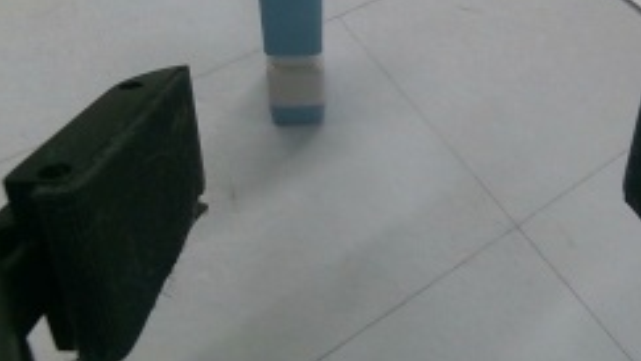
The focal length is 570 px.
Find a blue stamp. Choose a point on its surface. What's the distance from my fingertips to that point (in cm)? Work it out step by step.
Where the fingertips would meet: pixel (402, 130), depth: about 10.8 cm
Blue stamp: pixel (288, 11), depth: about 13.0 cm
Ahead = object depth - fingertip depth = 13.0 - 10.8 = 2.2 cm
Right of the fingertips: about -2.5 cm
Down from the fingertips: about -2.8 cm
Total distance = sqrt(ahead^2 + right^2 + down^2) = sqrt(2.2^2 + (-2.5)^2 + (-2.8)^2) = 4.4 cm
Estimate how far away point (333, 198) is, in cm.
15.5
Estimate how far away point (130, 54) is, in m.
0.174
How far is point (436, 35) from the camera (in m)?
0.190
